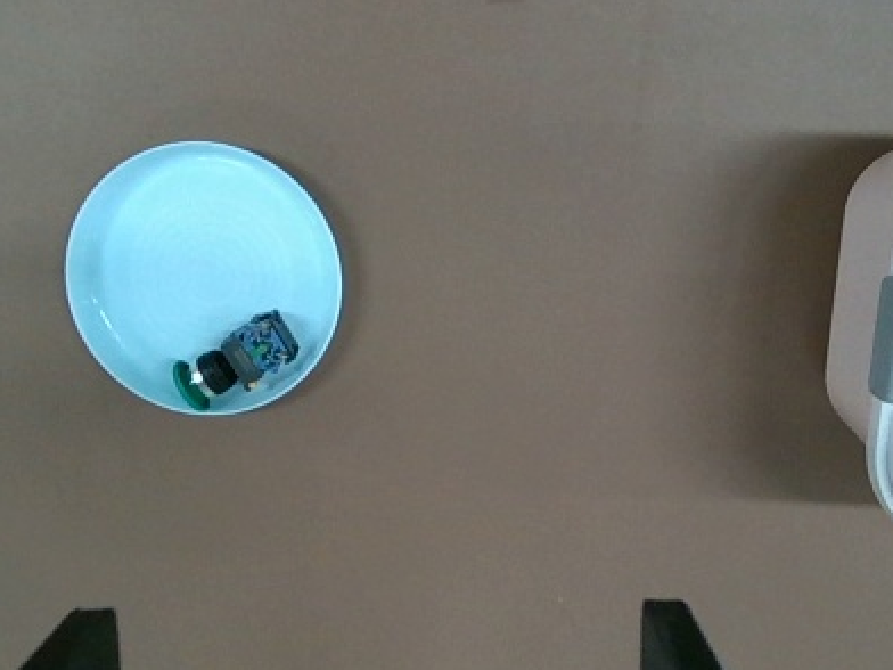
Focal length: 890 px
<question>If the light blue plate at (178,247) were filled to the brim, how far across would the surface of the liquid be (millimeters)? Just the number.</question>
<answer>173</answer>
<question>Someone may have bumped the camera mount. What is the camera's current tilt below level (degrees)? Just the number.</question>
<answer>76</answer>
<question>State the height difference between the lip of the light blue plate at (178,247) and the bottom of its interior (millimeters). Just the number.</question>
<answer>14</answer>
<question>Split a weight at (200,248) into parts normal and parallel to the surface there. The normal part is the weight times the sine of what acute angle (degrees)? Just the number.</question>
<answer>89</answer>
